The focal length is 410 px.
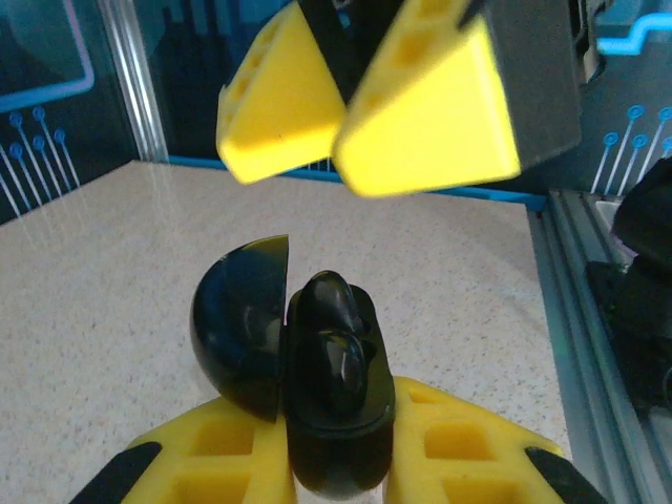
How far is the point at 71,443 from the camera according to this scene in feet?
0.948

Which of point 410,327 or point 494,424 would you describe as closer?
point 494,424

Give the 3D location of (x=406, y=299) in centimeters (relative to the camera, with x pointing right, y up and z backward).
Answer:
(7.3, -5.0, -42.0)

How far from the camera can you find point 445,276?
0.453 m

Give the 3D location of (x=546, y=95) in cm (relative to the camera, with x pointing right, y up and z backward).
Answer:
(4.8, 3.6, -9.3)

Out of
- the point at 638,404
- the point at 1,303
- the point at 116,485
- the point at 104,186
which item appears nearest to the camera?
the point at 116,485

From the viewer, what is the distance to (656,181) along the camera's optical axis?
0.312 m

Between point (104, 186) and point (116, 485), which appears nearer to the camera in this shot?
point (116, 485)

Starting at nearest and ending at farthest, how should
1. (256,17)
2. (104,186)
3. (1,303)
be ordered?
(1,303) → (256,17) → (104,186)

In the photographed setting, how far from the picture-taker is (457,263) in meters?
0.474

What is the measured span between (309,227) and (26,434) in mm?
359

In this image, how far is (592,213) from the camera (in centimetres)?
57.1

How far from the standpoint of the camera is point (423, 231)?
1.765 ft

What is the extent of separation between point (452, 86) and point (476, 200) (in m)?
0.571

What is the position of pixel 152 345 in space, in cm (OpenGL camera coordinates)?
(-16.6, -8.6, -36.9)

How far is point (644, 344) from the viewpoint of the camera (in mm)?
346

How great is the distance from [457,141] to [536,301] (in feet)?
1.249

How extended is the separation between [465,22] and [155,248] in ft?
1.654

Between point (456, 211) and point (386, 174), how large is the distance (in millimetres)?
521

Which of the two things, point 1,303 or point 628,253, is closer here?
point 1,303

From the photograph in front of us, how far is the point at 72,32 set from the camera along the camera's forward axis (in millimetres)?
636

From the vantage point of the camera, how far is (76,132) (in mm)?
665

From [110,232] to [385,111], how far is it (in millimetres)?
562
